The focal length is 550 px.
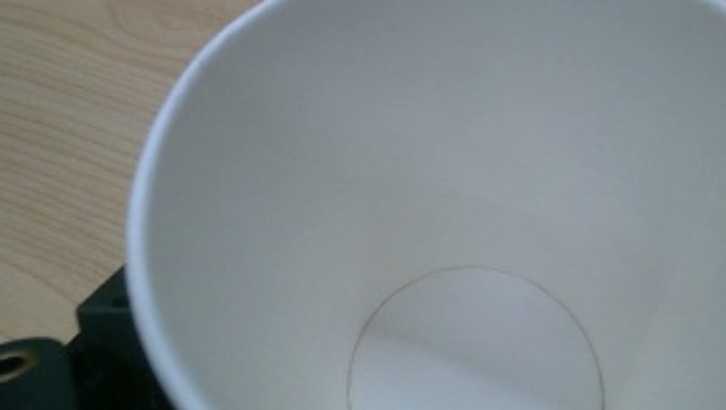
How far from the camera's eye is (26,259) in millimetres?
160

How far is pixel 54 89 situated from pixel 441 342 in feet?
0.552

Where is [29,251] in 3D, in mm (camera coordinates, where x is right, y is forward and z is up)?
(-91, 161, -13)

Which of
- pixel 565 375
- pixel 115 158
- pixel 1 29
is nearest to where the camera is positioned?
pixel 565 375

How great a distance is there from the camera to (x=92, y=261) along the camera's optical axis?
0.513ft

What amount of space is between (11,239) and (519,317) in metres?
0.142

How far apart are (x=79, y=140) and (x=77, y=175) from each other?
0.051 ft

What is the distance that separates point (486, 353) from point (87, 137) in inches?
5.76

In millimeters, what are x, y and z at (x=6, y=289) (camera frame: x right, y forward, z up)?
(-93, 155, -22)

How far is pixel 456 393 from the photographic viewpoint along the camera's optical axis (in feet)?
0.331

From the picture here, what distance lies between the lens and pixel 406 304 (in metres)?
0.113

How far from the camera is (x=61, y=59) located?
0.211m

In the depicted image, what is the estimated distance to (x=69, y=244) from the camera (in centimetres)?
16.1

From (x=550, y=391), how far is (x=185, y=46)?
0.172 m

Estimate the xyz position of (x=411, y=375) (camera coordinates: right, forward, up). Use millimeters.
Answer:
(9, 104, -32)

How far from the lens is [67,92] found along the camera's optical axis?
200mm

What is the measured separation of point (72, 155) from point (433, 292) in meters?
0.129

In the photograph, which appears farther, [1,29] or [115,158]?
[1,29]

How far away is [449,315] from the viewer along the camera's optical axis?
11.0 centimetres

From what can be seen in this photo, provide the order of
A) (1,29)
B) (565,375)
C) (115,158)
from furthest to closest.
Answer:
(1,29) → (115,158) → (565,375)

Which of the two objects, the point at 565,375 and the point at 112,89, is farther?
the point at 112,89

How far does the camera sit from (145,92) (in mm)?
194

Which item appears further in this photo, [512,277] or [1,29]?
[1,29]
